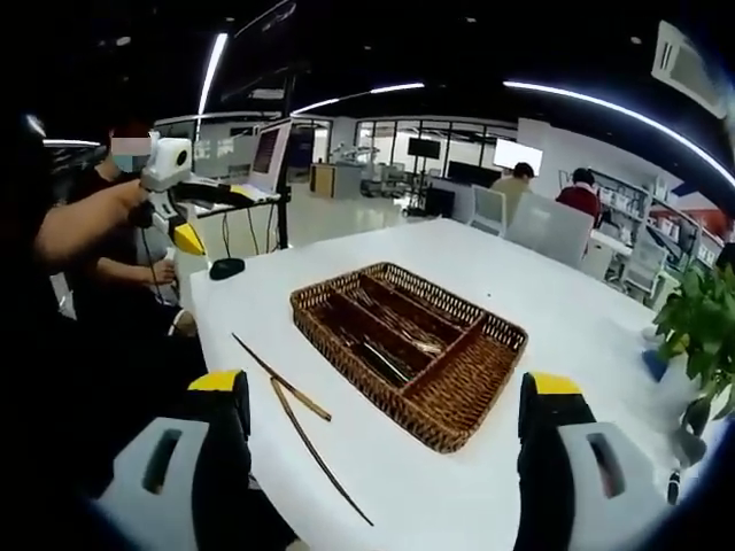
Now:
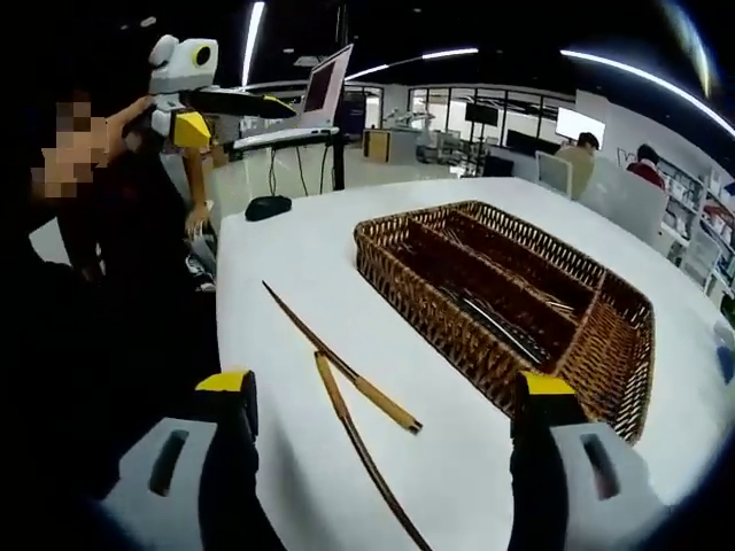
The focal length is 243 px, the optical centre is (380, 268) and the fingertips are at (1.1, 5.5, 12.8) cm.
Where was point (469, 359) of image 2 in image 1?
[358, 379]
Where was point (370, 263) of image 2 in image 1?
[301, 320]
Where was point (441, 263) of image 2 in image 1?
[351, 317]
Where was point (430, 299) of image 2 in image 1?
[334, 345]
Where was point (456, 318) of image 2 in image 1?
[347, 356]
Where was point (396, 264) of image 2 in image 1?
[314, 323]
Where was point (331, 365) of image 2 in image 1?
[280, 385]
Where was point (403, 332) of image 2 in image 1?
[322, 364]
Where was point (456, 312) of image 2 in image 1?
[346, 352]
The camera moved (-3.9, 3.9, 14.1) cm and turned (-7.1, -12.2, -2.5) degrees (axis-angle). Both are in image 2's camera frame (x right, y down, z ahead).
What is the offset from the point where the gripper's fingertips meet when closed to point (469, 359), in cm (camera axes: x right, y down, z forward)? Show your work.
Same point in image 1: (358, 379)
Lens distortion: too large to triangulate
Estimated depth ≈ 17.0 cm
Right of the camera ≈ 6.9 cm
Down from the camera ≈ 7.1 cm
From the fingertips = (right, down, depth) - fingertips = (6.9, 7.1, 17.0) - (1.1, 5.5, 12.8) = (5.8, 1.6, 4.2) cm
Between the fingers? no
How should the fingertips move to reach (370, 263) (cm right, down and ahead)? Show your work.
Same point in image 1: (301, 320)
Lens distortion: too large to triangulate
Estimated depth ≈ 26.6 cm
Right of the camera = (x - centre x) * depth / focal length = (370 - 380) * 26.6 / 243 = -1.1 cm
Down from the camera = (y - centre y) * depth / focal length = (263 - 268) * 26.6 / 243 = -0.5 cm
From the fingertips = (right, down, depth) - fingertips = (-1.1, -0.5, 26.6) - (1.1, 5.5, 12.8) = (-2.2, -6.0, 13.8) cm
Between the fingers? no
